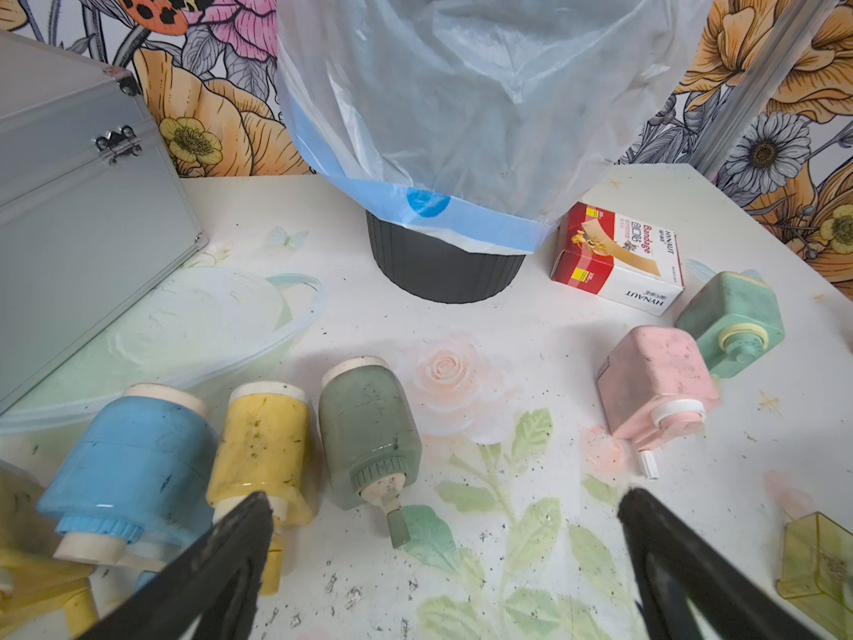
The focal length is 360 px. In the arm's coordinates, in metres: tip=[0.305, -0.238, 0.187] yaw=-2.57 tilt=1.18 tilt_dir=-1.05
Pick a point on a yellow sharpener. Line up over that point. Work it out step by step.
Yellow sharpener: pixel (27, 576)
Going straight down, the gripper lands at: (418, 588)
Error right in the picture ≈ -0.190 m
Error up in the picture ≈ -0.003 m
Picture right, in the arm's axes = (cos(yaw), sin(yaw)) = (cos(-2.57), sin(-2.57)) = (-0.841, -0.541)
Picture up, in the arm's axes = (-sin(yaw), cos(yaw)) = (0.541, -0.841)
Move = error right × picture right + error up × picture up = -0.190 × (-0.841, -0.541) + (-0.003) × (0.541, -0.841) = (0.158, 0.105) m
Target = tip + move = (0.305, -0.238) + (0.158, 0.105) = (0.463, -0.133) m
Distance to move = √(0.158² + 0.105²) = 0.190 m
Lined up to begin with (within 0.02 m)? 0.190 ≥ 0.02, so no
